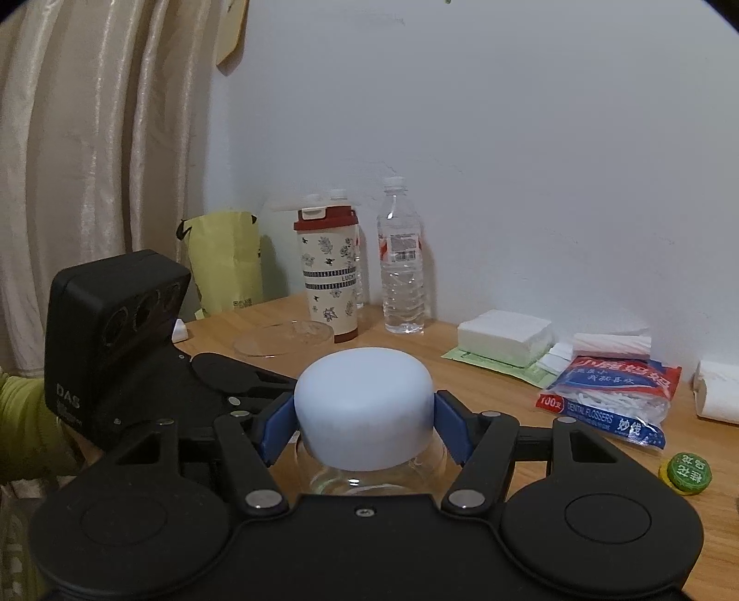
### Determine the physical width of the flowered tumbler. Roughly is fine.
74 millimetres

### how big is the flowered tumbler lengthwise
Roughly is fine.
191 millimetres

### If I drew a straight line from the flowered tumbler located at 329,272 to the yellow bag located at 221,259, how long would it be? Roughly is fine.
410 millimetres

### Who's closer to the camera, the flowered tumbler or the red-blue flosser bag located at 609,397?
The red-blue flosser bag

